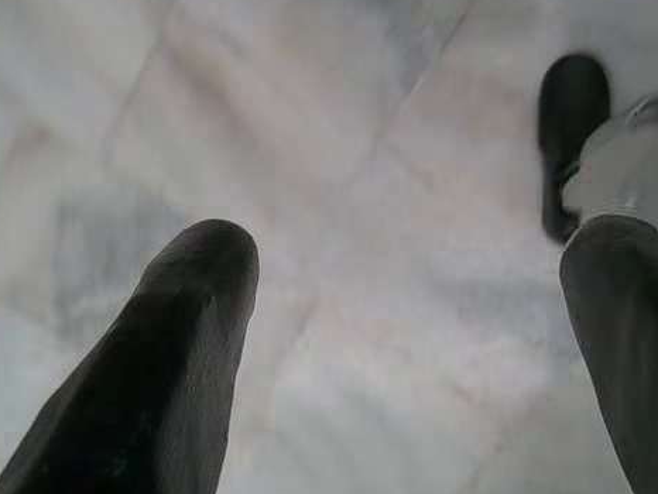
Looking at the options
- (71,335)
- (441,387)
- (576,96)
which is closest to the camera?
(576,96)

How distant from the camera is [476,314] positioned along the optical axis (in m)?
0.619

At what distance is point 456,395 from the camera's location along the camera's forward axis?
64.9 centimetres

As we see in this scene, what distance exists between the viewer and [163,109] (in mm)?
648

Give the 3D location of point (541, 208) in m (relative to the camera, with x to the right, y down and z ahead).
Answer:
(0.221, -0.040, 0.575)

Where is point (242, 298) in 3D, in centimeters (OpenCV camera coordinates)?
(-1.4, 0.8, 9.5)

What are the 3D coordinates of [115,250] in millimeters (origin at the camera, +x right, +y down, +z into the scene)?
(-258, 4, 713)

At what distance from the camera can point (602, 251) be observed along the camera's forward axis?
8.9 cm

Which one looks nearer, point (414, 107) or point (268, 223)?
point (414, 107)

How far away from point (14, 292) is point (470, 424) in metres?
0.612

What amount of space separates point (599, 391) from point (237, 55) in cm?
58.5

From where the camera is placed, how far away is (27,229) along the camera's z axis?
743 mm

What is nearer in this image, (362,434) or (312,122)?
(312,122)

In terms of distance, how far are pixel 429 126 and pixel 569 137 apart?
0.453ft

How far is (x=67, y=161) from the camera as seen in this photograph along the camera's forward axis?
69.6cm

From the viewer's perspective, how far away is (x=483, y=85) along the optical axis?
557 millimetres

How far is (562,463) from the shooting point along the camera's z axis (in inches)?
25.08

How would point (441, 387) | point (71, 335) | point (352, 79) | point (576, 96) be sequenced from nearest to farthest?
point (576, 96) → point (352, 79) → point (441, 387) → point (71, 335)

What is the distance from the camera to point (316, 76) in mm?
595

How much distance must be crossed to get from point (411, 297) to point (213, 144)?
0.915 feet

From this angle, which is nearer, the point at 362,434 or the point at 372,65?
the point at 372,65

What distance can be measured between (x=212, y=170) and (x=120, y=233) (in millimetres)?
148

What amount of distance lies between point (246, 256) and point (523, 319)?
56.1 cm
